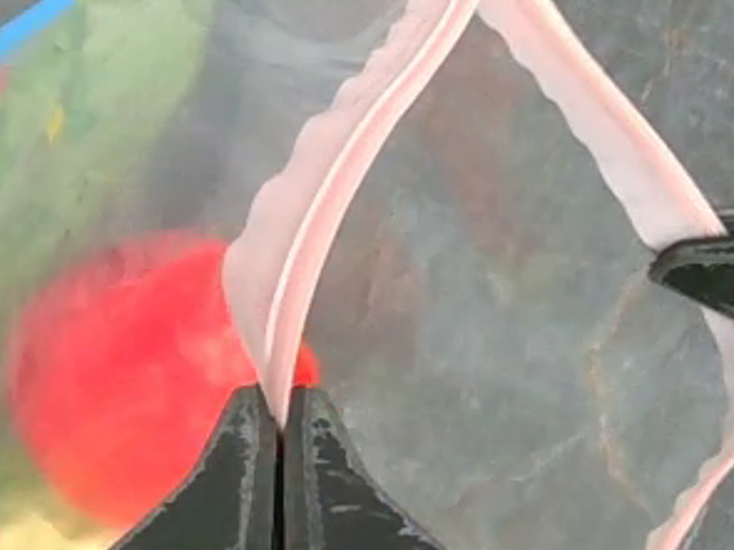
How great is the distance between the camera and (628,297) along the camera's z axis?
26.7 cm

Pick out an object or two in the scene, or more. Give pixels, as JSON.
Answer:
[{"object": "leafy vegetable", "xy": [85, 83]}, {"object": "pink zipper", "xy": [396, 95]}]

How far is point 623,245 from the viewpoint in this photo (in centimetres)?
25.5

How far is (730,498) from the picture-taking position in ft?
1.737

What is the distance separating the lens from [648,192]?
24.0 cm

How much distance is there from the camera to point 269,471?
10.9 cm

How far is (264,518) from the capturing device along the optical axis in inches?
3.89
